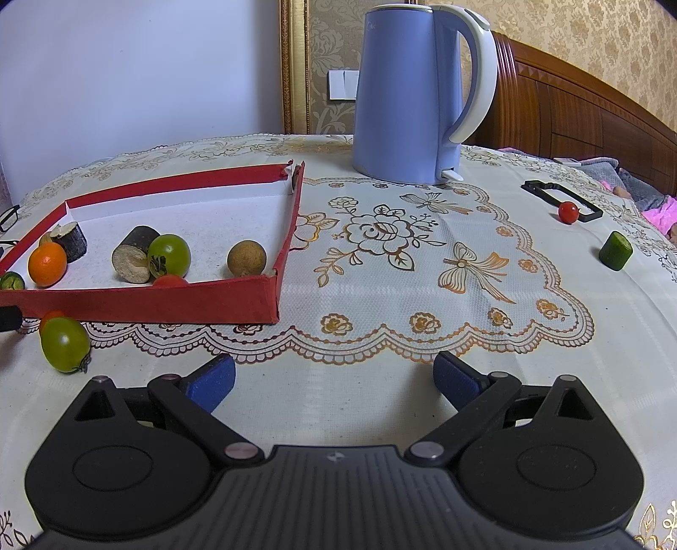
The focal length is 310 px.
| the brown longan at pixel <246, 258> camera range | 194 millimetres |
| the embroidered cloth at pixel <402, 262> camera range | 225 millimetres |
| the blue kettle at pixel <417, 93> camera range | 297 millimetres |
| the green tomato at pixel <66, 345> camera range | 128 millimetres |
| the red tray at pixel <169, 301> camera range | 159 millimetres |
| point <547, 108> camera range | 770 millimetres |
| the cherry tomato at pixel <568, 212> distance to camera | 287 millimetres |
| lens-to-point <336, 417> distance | 131 millimetres |
